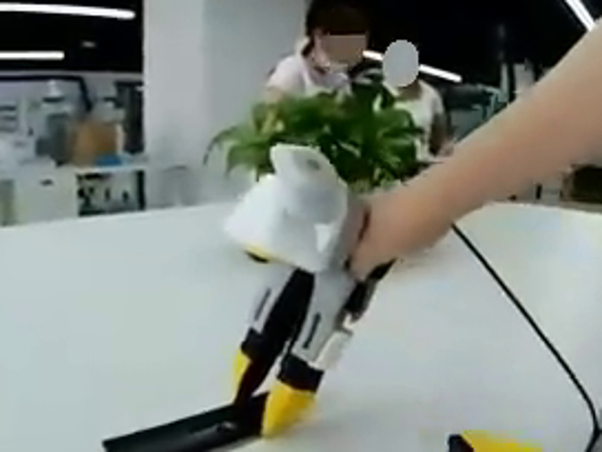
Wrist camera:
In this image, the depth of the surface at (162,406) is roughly thirty-six centimetres.
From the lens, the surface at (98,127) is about two hundred ninety centimetres away.
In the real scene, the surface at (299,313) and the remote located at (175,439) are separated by thirteen centimetres, point to point.
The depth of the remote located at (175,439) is thirty centimetres.
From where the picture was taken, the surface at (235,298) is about sixty-one centimetres away.
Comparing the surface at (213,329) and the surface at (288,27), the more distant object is the surface at (288,27).
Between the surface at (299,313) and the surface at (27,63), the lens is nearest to the surface at (299,313).
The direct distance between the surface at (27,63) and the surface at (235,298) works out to four hundred ninety-four centimetres.
